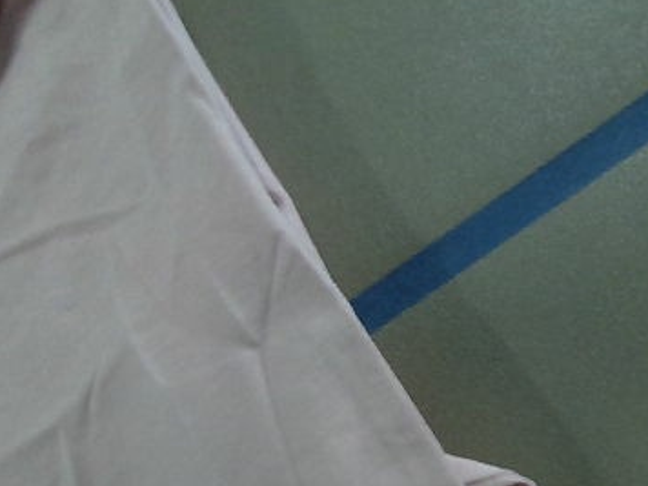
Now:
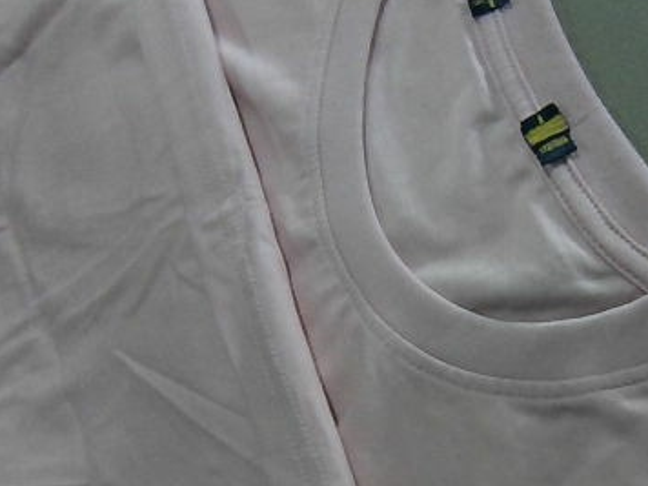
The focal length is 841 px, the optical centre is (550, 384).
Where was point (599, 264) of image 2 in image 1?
out of view
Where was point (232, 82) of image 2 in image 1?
out of view
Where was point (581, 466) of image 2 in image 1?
out of view
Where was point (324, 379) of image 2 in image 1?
out of view
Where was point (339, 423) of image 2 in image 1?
out of view
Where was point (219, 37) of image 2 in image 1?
out of view
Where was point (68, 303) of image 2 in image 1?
out of view
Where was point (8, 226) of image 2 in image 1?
out of view
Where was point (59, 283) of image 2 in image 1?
out of view
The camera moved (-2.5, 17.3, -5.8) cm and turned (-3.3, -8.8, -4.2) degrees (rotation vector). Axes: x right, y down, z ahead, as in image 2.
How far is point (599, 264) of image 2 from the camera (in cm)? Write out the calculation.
In image 1: out of view, so can't triangulate
Depth ≈ 22.4 cm
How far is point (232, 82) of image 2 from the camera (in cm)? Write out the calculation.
In image 1: out of view, so can't triangulate
Depth ≈ 28.6 cm
